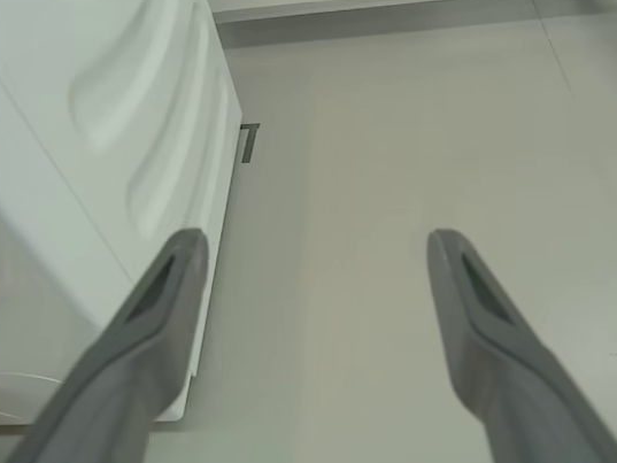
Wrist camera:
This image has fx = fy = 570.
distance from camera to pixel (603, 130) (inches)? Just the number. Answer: 29.8
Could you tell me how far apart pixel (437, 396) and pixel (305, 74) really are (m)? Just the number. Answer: 0.608
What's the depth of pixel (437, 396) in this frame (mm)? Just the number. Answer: 543
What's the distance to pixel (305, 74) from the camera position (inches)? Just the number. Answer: 37.6
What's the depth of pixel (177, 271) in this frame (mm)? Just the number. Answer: 95
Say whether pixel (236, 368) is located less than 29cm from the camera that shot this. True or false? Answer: false
